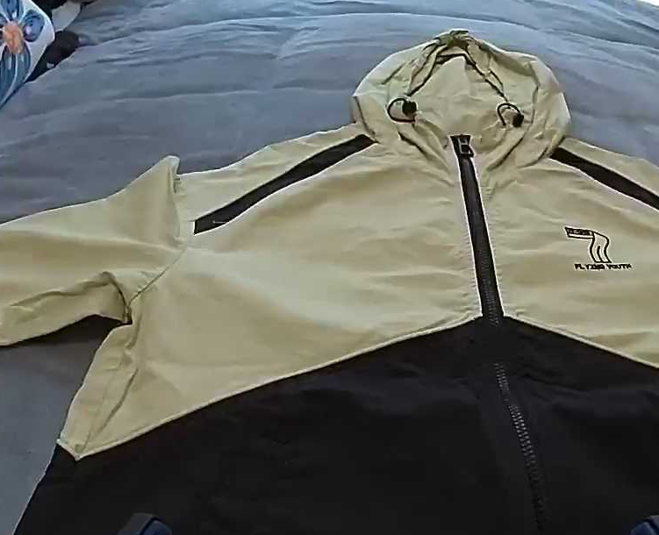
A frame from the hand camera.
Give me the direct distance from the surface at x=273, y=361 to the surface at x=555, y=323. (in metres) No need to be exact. Just about 0.20m.
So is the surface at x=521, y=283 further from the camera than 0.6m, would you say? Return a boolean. False
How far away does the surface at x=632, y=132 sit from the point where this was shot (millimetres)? Depth: 590mm.
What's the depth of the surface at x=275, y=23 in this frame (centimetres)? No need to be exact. Its depth is about 91cm.
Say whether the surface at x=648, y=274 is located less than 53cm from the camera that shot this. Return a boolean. True
